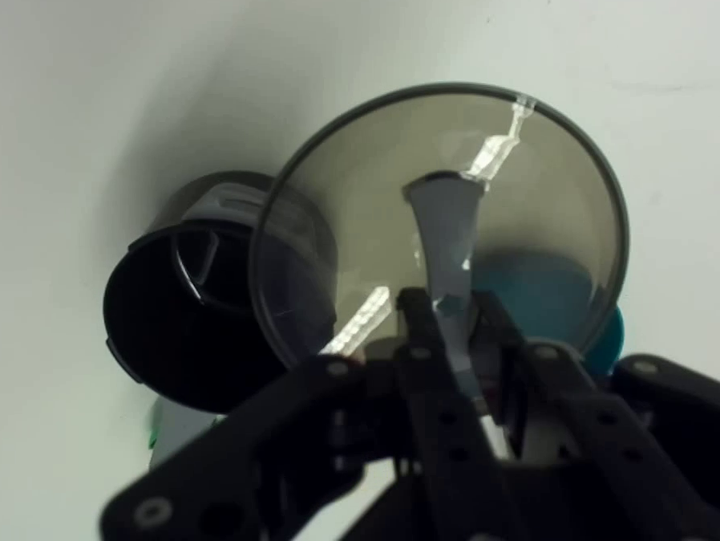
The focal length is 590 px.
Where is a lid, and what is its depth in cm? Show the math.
Location: (454, 181)
Edges: (258, 226), (625, 217)
Size in pixels = sqrt((625 - 258)^2 + (226 - 217)^2) = 367 px
Physical size ≈ 11.2 cm
Distance = focal length * physical size / size in pixels = 590 * 11.2 / 367 = 18.0 cm
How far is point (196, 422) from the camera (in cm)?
33.9
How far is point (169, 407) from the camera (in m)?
0.34
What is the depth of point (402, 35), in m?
0.30
